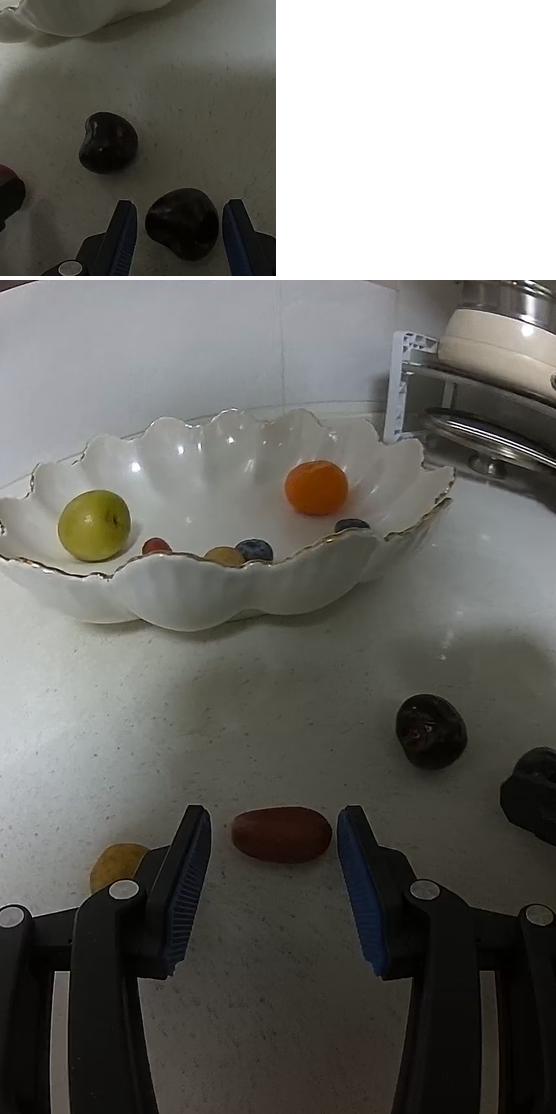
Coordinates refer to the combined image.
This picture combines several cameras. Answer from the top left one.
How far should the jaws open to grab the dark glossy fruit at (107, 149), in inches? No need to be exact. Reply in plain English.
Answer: Just about 1in.
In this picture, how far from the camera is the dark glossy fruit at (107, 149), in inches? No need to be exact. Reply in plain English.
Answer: Maybe 5in.
